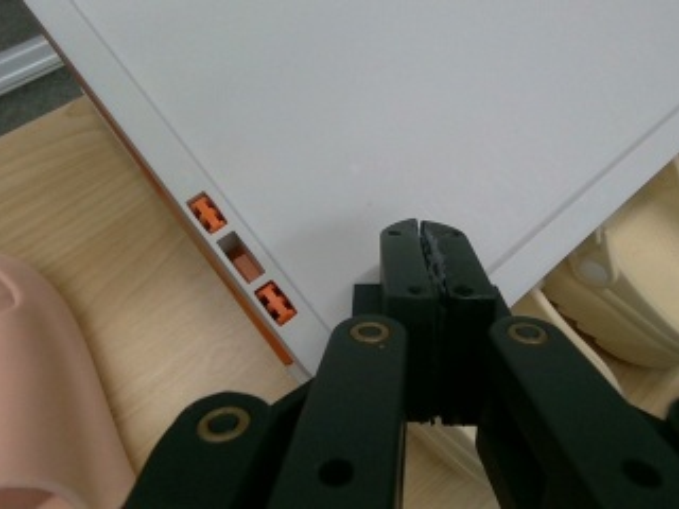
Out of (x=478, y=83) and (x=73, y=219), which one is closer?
(x=478, y=83)

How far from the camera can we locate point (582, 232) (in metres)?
0.111

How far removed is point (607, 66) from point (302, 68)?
92 mm

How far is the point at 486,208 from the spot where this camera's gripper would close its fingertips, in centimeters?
2.6

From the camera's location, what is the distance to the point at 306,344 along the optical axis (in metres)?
0.097

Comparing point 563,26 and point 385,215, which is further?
point 563,26

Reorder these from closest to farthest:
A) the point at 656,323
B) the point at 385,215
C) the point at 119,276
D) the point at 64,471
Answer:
the point at 385,215
the point at 64,471
the point at 656,323
the point at 119,276

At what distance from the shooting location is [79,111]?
0.996 feet

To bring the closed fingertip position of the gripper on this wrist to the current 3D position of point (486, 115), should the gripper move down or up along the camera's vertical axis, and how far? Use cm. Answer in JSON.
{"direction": "up", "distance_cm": 4.1}

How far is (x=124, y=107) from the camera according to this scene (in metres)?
0.119

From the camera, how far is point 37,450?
0.189 meters

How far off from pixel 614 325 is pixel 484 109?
0.194m

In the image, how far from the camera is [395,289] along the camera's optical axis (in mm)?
79

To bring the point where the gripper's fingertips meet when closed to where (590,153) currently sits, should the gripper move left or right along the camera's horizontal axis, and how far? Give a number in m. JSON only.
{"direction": "right", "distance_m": 0.053}

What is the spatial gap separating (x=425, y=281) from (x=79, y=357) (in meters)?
0.221

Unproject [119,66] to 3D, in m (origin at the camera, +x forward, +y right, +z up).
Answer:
(0.121, -0.056, 0.048)

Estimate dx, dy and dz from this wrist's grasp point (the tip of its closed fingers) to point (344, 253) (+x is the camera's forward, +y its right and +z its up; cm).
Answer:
(-0.6, -1.7, 0.2)

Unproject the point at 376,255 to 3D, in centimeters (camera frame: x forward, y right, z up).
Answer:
(9.9, 0.8, 0.0)

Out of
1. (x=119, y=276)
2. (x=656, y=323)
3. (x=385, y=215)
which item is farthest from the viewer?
(x=119, y=276)

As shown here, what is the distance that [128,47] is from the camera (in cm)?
12.5

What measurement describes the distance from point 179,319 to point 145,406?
0.161ft

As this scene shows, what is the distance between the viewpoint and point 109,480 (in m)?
0.221

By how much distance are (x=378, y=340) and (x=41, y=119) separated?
313 mm

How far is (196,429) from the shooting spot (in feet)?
0.195

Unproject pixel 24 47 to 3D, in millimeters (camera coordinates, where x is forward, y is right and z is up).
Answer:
(1140, -742, 490)

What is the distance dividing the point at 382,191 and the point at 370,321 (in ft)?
0.165
